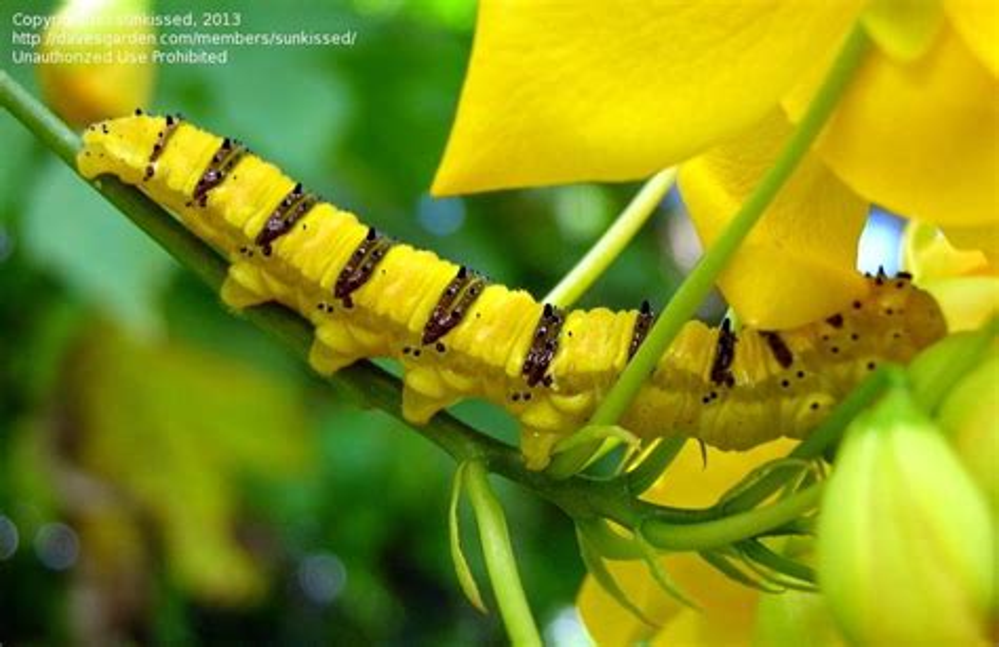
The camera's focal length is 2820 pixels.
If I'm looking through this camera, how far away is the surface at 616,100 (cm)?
about 12.9 cm
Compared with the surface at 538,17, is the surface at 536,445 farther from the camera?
yes
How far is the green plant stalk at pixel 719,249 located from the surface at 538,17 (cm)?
about 1.5 cm
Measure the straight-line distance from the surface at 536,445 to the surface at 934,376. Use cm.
about 2.6 cm
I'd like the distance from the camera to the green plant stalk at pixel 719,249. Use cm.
about 13.3 cm
